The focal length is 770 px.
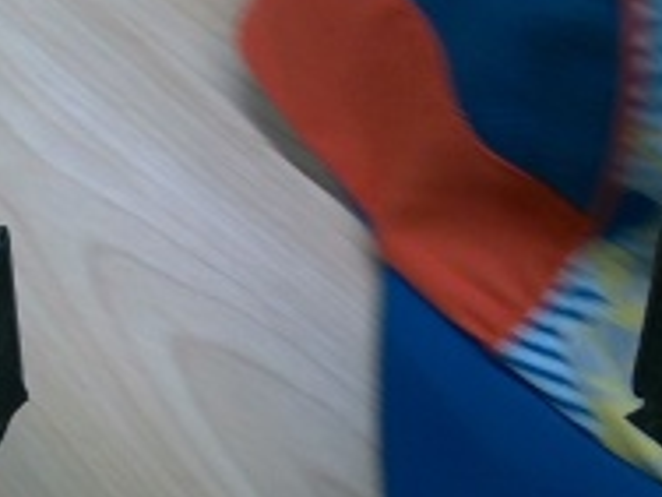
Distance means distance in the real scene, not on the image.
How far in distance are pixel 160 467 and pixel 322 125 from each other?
7.7 centimetres

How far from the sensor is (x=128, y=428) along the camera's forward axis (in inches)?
5.80

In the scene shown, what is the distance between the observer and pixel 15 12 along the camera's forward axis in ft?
0.573

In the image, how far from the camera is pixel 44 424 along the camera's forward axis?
145mm

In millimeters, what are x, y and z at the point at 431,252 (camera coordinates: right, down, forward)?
(20, 1, 159)

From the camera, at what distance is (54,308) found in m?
0.153

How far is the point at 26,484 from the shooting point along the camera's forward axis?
0.141 m

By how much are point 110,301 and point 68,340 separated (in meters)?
0.011

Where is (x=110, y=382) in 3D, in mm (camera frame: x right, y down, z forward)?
(-44, 27, 150)

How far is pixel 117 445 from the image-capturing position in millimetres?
146

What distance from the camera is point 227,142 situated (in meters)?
0.171

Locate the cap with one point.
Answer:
[649, 58]

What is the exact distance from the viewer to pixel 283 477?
0.148 meters

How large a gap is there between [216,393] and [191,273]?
2.6 cm
